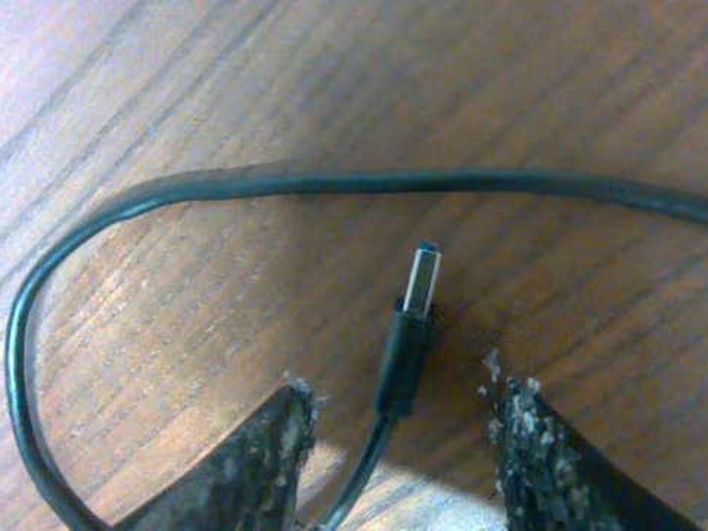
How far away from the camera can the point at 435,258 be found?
10.0 centimetres

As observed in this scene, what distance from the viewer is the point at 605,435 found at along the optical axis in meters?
0.090

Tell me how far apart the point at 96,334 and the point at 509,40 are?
13.5cm

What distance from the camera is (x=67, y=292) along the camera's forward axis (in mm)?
150

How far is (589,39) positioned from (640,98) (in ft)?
0.051

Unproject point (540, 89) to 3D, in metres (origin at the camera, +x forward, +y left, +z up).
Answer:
(0.093, -0.038, 0.035)

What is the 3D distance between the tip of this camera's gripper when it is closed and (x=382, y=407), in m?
0.008

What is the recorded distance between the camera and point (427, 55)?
103mm

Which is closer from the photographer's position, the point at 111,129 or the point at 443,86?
the point at 443,86

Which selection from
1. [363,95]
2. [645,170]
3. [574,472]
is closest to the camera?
[574,472]

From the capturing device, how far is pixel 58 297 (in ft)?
0.497

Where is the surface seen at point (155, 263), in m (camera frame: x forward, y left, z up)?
(0.135, 0.054, 0.001)

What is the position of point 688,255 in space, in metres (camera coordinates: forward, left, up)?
(0.083, -0.062, 0.002)

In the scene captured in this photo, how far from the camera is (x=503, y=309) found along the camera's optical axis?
0.097 metres

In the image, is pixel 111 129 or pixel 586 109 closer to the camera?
pixel 586 109

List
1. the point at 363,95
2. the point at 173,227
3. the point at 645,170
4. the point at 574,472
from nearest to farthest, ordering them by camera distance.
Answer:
the point at 574,472 < the point at 645,170 < the point at 363,95 < the point at 173,227

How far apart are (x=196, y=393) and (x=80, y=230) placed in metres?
0.058

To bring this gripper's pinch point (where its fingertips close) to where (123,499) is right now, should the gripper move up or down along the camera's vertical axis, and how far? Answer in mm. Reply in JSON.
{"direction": "down", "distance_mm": 33}

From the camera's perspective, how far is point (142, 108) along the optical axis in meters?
0.136

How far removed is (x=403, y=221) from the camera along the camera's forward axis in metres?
0.106

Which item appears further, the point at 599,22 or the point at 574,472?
the point at 599,22

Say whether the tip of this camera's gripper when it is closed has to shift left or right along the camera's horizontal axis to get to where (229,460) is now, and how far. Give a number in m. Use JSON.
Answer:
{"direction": "left", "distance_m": 0.025}

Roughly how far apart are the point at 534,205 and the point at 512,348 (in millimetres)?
30

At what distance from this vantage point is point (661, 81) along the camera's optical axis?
0.277 feet

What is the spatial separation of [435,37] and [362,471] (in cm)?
9.8

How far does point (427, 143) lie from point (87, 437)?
0.131m

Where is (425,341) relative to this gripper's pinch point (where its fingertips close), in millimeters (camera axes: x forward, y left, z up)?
(3, -7, 19)
